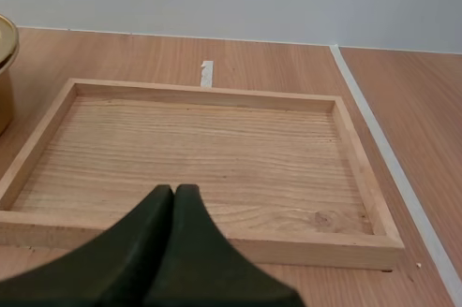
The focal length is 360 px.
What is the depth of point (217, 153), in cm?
29.6
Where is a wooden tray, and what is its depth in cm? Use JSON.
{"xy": [277, 164], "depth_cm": 29.0}
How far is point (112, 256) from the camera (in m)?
0.066
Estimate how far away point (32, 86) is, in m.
0.371
